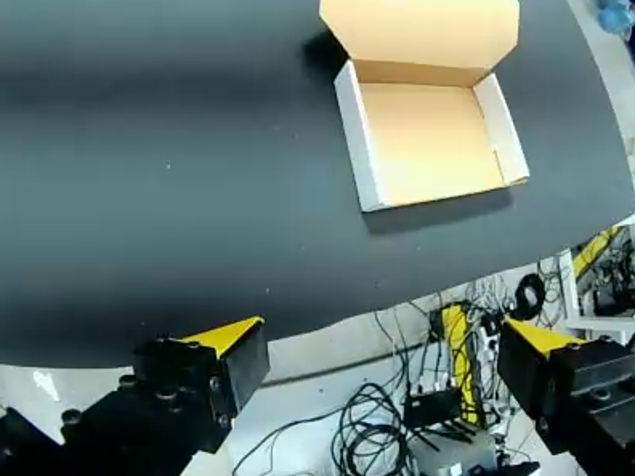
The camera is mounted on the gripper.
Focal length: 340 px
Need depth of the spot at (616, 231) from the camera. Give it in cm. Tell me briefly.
About 158.7cm.

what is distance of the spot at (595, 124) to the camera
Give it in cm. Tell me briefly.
Approximately 45.6cm.

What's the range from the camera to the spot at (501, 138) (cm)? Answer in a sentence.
It's about 34.3cm away.

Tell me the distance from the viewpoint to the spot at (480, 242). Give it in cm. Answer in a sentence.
It's roughly 34.7cm from the lens.

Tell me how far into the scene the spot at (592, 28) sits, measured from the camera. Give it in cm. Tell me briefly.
Somewhere near 196.6cm.

